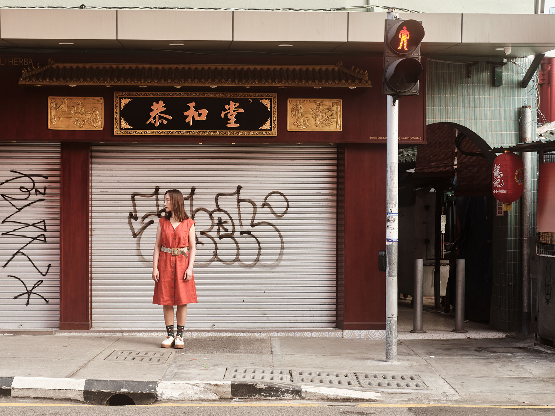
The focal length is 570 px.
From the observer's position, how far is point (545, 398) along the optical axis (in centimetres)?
583

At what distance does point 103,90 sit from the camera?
331 inches

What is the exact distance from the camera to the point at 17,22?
25.0 ft

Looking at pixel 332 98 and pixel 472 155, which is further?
pixel 472 155

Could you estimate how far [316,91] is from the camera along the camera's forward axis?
851 cm

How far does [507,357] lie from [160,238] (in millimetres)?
4843

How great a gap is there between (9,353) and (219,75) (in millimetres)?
4603

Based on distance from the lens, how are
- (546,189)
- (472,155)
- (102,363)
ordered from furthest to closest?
(472,155)
(546,189)
(102,363)

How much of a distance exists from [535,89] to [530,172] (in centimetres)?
136

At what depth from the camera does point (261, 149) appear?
8805mm

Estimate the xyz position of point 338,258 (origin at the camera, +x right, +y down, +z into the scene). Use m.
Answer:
(0.94, 0.77, 8.74)

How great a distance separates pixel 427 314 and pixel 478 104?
421 cm

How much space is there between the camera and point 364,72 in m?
8.30

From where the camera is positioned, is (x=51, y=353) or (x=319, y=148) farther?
(x=319, y=148)

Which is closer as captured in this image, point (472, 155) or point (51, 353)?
point (51, 353)

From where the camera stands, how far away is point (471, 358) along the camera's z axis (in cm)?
747

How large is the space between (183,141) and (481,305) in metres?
5.89

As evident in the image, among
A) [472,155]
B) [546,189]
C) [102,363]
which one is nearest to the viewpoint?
[102,363]

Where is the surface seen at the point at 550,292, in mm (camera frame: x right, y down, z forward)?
(3781, 1168, 7923)

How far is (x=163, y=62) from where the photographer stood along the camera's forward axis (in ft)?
27.7

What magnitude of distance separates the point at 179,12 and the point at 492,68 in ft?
16.3

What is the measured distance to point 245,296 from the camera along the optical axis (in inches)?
345

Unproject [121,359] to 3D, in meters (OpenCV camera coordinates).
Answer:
(-1.87, 1.82, 6.86)
